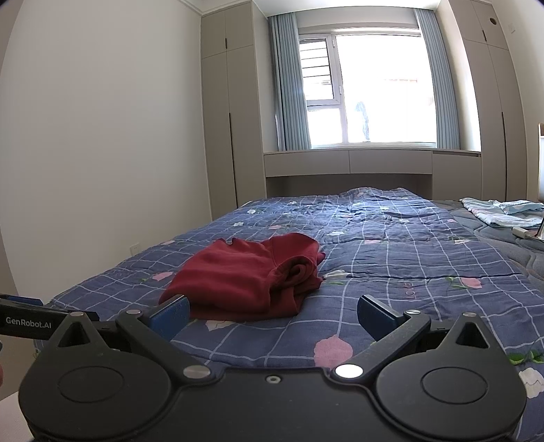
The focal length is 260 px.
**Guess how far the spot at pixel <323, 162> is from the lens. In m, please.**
~1.982 m

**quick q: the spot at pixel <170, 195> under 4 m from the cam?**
yes

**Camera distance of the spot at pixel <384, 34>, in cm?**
~207.3 cm

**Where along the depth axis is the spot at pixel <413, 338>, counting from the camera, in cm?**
~6.7 cm

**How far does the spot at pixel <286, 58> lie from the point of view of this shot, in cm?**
~225.3 cm

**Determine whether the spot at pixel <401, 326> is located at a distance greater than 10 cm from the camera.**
no

